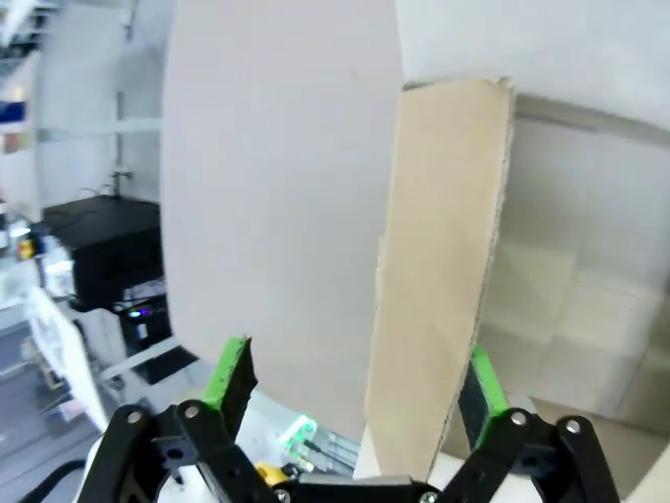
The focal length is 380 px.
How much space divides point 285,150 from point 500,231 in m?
0.230

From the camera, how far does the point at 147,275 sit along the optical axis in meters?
1.553

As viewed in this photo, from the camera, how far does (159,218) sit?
1.664 metres

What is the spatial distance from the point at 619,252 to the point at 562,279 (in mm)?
54

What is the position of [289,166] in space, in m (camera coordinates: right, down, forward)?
(-0.048, -0.095, 0.389)

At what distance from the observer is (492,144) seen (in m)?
0.107

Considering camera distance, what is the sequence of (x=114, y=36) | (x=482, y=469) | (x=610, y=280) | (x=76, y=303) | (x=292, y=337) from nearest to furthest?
(x=482, y=469) → (x=610, y=280) → (x=292, y=337) → (x=76, y=303) → (x=114, y=36)

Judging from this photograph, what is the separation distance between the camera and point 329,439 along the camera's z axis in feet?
2.206

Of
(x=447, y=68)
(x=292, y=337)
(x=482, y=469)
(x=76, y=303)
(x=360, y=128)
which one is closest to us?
(x=482, y=469)

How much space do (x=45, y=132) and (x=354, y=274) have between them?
53.14 inches

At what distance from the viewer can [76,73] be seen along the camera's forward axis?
202.9 cm

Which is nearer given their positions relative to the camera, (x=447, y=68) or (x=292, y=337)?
(x=447, y=68)

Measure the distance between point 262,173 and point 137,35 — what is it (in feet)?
6.182

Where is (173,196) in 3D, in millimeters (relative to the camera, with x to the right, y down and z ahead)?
(-235, -88, 513)

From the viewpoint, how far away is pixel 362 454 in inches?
11.59

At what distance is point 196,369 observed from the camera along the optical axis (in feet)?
6.831

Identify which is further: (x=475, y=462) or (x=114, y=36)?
(x=114, y=36)

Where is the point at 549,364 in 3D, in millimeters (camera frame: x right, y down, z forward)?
(190, 95, 293)

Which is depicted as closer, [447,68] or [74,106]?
[447,68]

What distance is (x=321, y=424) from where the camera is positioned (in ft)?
1.564

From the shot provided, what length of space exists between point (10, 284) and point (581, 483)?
1.644 m

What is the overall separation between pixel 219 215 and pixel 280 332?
16.7 cm

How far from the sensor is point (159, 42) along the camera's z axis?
5.002 ft
